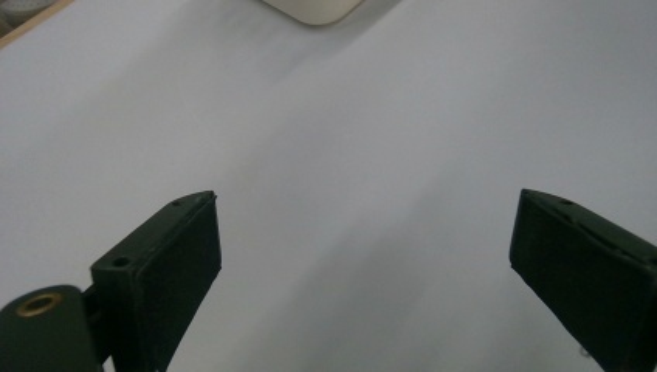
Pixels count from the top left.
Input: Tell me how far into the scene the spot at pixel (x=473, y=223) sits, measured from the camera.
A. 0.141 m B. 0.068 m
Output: A.
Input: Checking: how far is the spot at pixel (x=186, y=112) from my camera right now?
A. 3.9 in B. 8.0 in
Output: B.
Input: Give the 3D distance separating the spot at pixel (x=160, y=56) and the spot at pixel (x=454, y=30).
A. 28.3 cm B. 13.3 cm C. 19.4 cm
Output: C.
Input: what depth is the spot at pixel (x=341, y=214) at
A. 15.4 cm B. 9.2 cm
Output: A.
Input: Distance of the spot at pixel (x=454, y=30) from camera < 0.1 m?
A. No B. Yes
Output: A.
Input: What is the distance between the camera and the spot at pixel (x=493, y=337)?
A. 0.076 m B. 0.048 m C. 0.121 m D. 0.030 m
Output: C.
